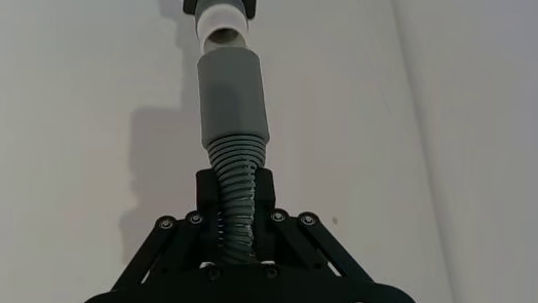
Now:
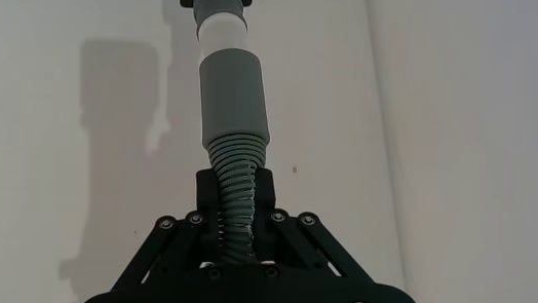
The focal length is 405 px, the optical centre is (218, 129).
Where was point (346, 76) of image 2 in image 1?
[388, 138]
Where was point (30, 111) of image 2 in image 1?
[87, 170]
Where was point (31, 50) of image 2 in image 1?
[91, 116]
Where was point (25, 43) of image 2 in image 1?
[86, 110]
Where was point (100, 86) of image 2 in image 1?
[149, 148]
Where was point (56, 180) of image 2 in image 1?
[107, 234]
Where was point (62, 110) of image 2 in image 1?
[115, 169]
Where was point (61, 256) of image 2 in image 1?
out of view
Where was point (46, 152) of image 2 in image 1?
[99, 208]
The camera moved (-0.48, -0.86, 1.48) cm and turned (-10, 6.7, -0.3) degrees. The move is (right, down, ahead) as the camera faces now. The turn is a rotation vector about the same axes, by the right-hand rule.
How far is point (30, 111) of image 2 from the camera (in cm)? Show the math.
Match in image 1: (87, 170)
Lens distortion: small
With the camera's turn undone = (87, 170) rotated by (10, -6.7, 0.3) degrees = (33, 98)
Parallax in y = 98 - 111 = -13 px
Pixels from centre = 98 - 129 = -31 px
Depth = (focal length · move down - pixels from centre · move ahead) / parallax = (405 · (-0.86) - (-31) · 1.48) / (-13) = (-348.3 - (-45.88)) / (-13) = -302.42 / (-13) = 23.3 cm
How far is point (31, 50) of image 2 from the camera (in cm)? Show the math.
Match in image 1: (91, 116)
Lens distortion: small
With the camera's turn undone = (91, 116) rotated by (10, -6.7, 0.3) degrees = (33, 41)
Parallax in y = 41 - 50 = -9 px, too small to triangulate
Estimated depth ≈ 24.7 cm
